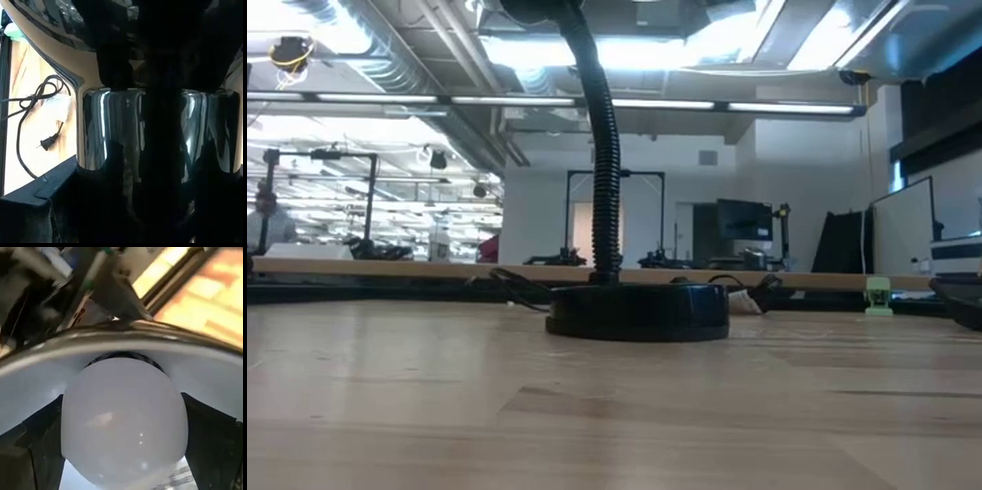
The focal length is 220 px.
- The white lightbulb located at (124,418): nearer than 5 cm to the end effector's fingertips? Reply YES or NO.
- YES
